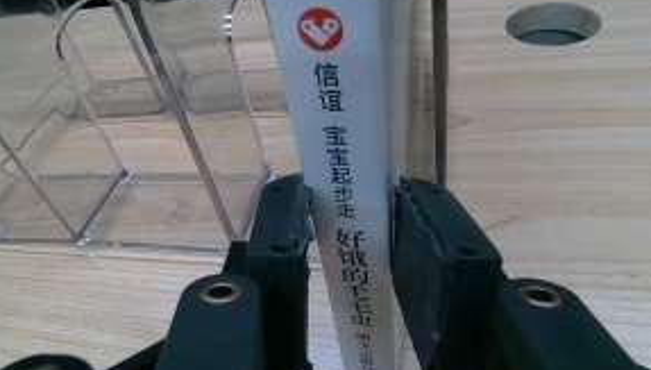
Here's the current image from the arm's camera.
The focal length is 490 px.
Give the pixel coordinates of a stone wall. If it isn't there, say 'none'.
none
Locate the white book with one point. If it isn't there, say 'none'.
(343, 157)
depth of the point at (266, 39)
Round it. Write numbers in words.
Thirty-four centimetres.
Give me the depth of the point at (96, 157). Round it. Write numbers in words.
Twenty-three centimetres.
